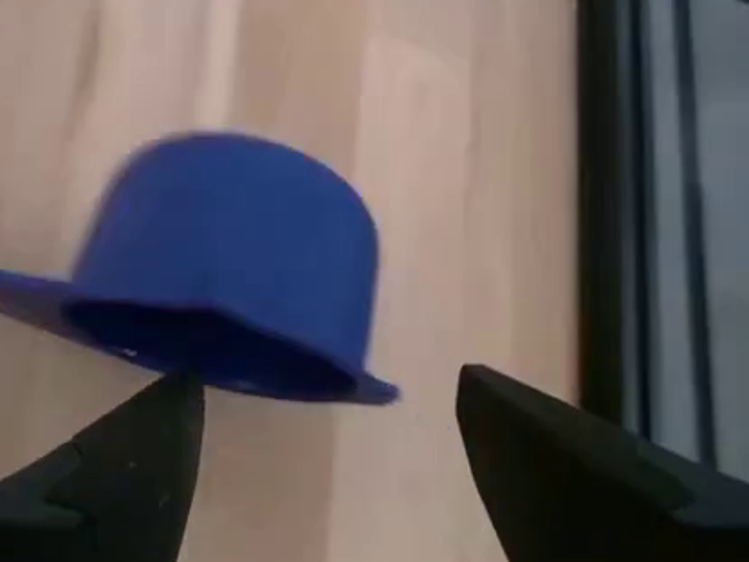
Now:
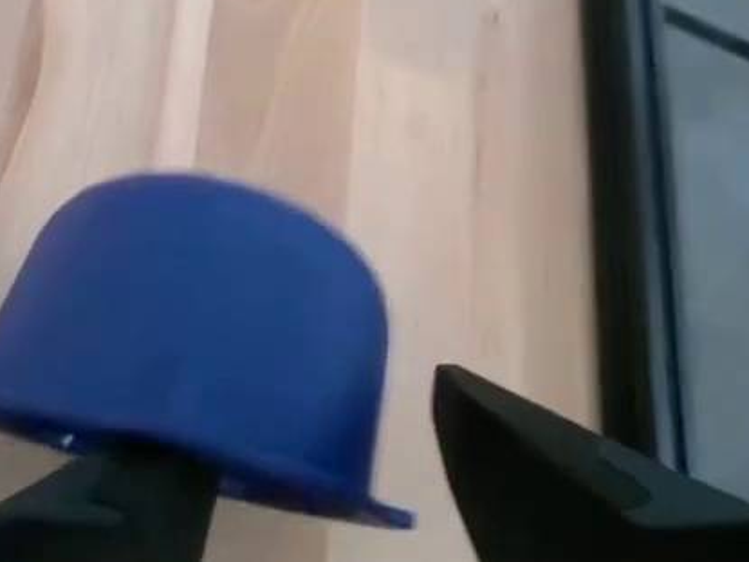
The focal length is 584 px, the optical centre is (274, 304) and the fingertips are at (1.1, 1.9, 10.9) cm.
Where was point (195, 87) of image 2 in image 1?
[227, 71]
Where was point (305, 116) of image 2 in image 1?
[320, 95]
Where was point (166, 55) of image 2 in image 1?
[203, 44]
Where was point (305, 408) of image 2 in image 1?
[314, 301]
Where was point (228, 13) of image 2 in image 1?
[255, 9]
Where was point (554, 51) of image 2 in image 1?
[549, 26]
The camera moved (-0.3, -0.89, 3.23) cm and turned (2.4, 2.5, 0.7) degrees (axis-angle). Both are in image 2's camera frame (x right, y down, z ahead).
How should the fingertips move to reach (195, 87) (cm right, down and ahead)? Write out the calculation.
Same point in image 1: (227, 71)
Lens distortion: small, but the point shifts too little to triangulate reliably
Depth by eye ≈ 16.4 cm
Right of the camera = (x − centre x) × depth ÷ focal length = (195 − 274) × 16.4 ÷ 584 = -2.2 cm
Down from the camera = (y − centre y) × depth ÷ focal length = (87 − 304) × 16.4 ÷ 584 = -6.1 cm
Offset = (right, down, depth) − fingertips = (-2.2, -6.1, 16.4) − (1.1, 1.9, 10.9) = (-3.3, -8.0, 5.5) cm
If I closed now, would that point be between the fingertips? no
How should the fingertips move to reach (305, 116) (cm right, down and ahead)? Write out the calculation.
Same point in image 1: (320, 95)
Lens distortion: small
Corrected for the turn = (320, 95) rotated by (-2.4, -2.5, -0.7) degrees = (292, 122)
Shift in x = 292 − 305 = -13 px
Pixels from centre = 292 − 274 = 18 px
Depth = (focal length × move right − pixels from centre × move ahead) ÷ shift = (584 × (-0.3) − 18 × 3.23) ÷ (-13) = (-175.2 − 58.14) ÷ (-13) = -233.34 ÷ (-13) = 17.9 cm
Right of the camera = (x − centre x) × depth ÷ focal length = (305 − 274) × 17.9 ÷ 584 = 1.0 cm
Down from the camera = (y − centre y) × depth ÷ focal length = (116 − 304) × 17.9 ÷ 584 = -5.8 cm
Offset = (right, down, depth) − fingertips = (1.0, -5.8, 17.9) − (1.1, 1.9, 10.9) = (-0.1, -7.7, 7.0) cm
If I closed now, would that point be between the fingertips? no
